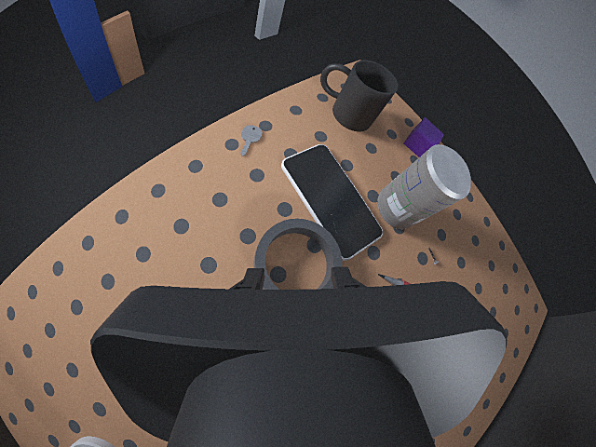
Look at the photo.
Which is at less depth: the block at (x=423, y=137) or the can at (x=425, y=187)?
The can.
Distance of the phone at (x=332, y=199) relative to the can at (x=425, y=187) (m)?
~0.119 m.
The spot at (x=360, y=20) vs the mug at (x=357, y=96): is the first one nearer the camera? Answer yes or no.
No.
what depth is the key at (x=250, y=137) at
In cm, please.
~35.2 cm.
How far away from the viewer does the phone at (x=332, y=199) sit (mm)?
~345 mm.
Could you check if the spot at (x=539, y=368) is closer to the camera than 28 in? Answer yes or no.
Yes.
